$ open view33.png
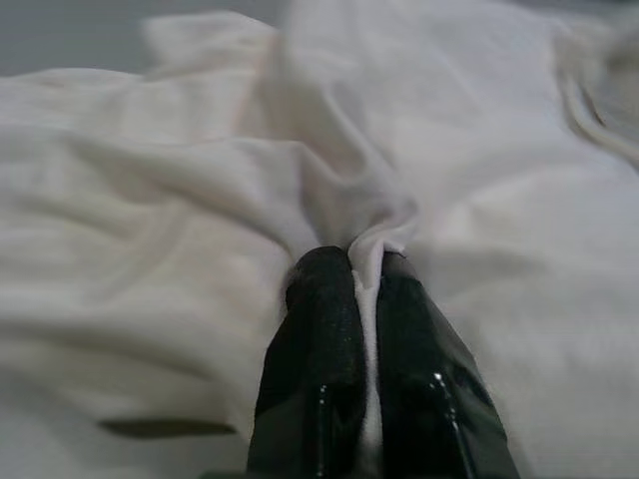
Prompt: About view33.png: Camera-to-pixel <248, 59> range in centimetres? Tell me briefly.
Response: 14.7 centimeters from the camera.

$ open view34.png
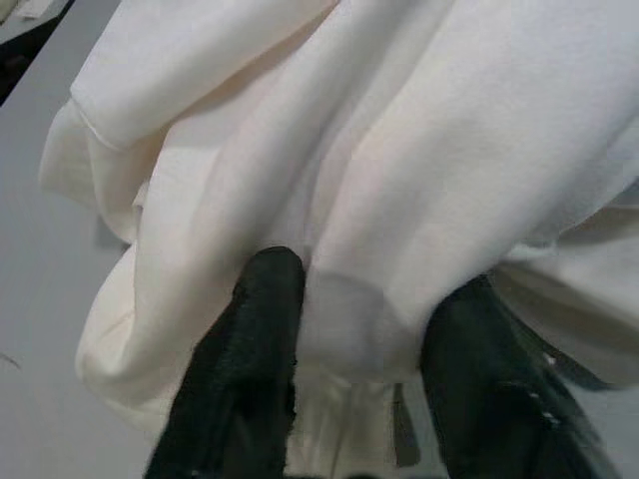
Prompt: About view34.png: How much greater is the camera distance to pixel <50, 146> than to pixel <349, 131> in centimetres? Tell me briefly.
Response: Estimated 7.1 centimeters.

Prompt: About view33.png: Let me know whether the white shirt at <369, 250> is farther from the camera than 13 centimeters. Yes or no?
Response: No.

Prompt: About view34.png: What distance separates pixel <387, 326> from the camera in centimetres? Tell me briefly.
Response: The depth is 8.0 centimeters.

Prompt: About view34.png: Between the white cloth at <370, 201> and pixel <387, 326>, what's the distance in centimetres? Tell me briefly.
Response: Estimated: 2.5 centimeters.

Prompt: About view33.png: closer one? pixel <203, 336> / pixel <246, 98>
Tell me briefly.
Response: Pixel <203, 336> is closest.

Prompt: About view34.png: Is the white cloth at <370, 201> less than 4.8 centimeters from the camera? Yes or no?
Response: No.

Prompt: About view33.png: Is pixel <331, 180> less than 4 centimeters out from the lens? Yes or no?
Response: No.

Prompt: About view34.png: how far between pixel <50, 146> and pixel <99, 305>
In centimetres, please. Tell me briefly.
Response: ~7.2 centimeters

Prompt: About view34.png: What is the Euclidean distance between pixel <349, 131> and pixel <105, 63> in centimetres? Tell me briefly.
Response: Around 8.4 centimeters.

